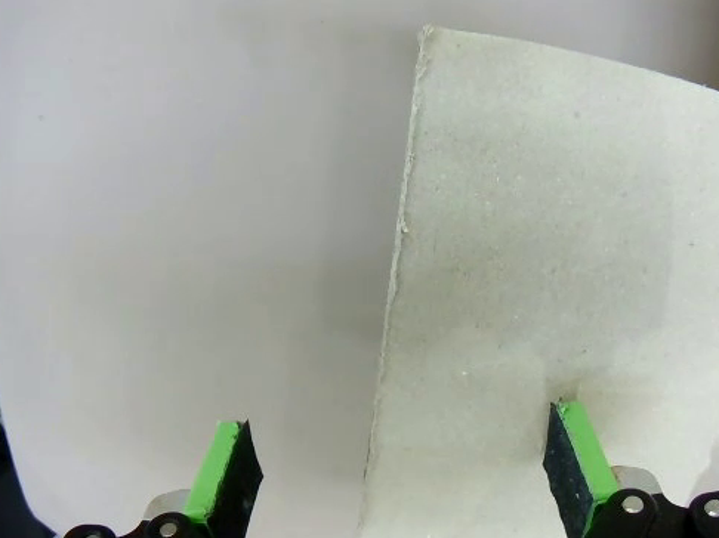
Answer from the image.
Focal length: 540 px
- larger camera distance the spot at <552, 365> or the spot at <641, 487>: the spot at <552, 365>
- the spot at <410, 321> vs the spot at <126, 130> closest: the spot at <410, 321>
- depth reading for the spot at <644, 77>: 115 millimetres
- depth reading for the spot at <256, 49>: 250 millimetres
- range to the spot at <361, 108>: 249 millimetres
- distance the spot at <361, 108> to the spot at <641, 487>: 204 millimetres
